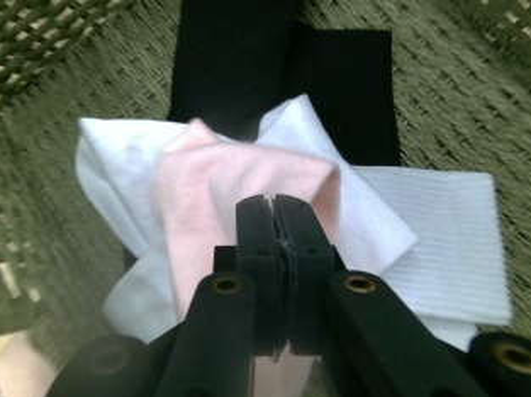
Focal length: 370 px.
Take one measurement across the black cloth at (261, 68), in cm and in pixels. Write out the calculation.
True span ≈ 12.2 cm
Edge pixels: (177, 50), (391, 96)
Apparent span = √((391 - 177)² + (96 - 50)²) = 219 px
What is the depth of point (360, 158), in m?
0.188
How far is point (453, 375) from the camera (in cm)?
5.0
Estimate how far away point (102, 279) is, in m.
0.205
